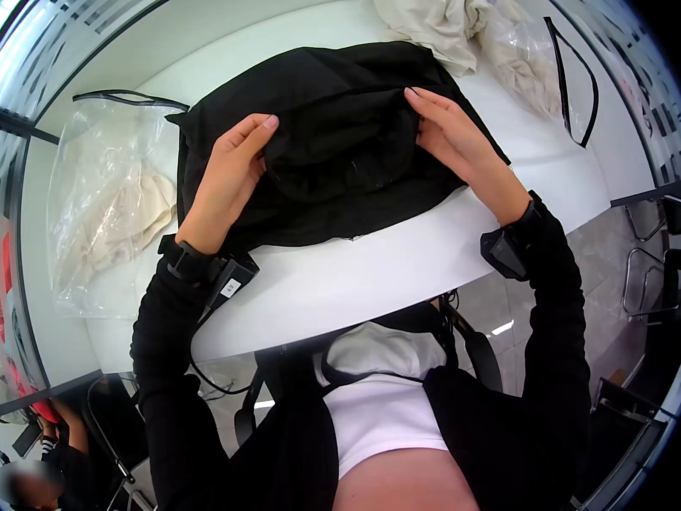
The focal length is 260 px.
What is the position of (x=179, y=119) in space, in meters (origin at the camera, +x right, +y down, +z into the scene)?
(-0.203, -0.178, 0.256)

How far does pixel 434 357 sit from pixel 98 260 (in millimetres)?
550

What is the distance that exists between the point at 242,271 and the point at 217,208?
2.76 inches

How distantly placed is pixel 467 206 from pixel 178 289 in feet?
1.095

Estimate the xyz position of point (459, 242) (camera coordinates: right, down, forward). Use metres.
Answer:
(0.142, -0.015, 0.287)

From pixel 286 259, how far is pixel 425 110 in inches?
8.40

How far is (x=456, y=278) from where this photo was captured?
289mm

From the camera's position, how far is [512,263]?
0.244m

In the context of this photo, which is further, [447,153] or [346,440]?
[447,153]

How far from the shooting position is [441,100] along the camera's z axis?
0.215 meters

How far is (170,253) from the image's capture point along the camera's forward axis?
8.47 inches

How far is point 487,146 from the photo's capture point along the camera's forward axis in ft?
0.699

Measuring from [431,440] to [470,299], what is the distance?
99.6 centimetres

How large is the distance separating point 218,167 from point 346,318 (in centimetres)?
20.8

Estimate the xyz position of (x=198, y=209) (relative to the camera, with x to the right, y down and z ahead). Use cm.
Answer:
(-12.7, -4.1, 20.8)

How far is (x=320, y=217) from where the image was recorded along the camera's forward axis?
0.281m

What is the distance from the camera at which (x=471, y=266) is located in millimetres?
289

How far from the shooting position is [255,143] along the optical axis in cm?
21.0

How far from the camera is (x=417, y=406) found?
0.233 m
